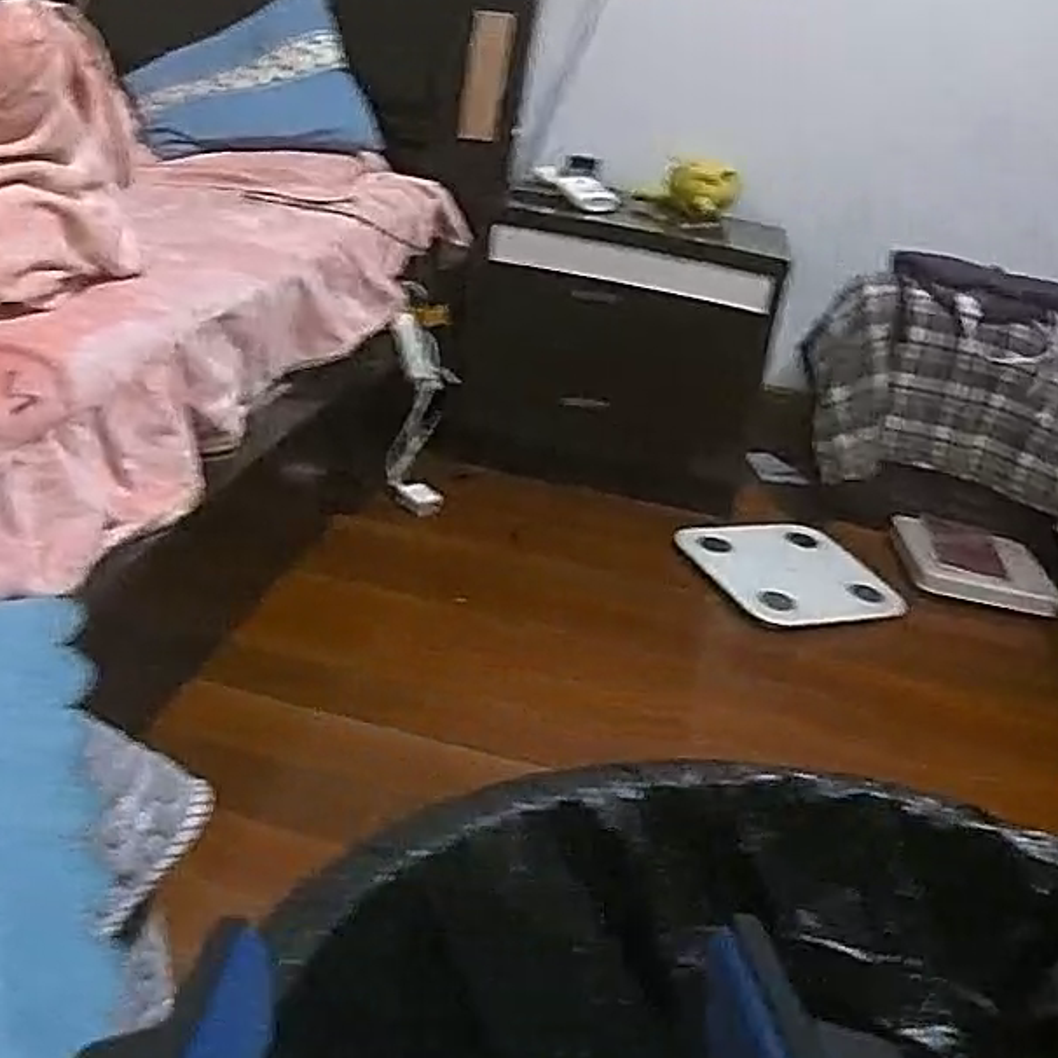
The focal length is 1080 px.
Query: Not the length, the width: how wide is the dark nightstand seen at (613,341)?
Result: 51 cm.
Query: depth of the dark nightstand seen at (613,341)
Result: 169 cm.
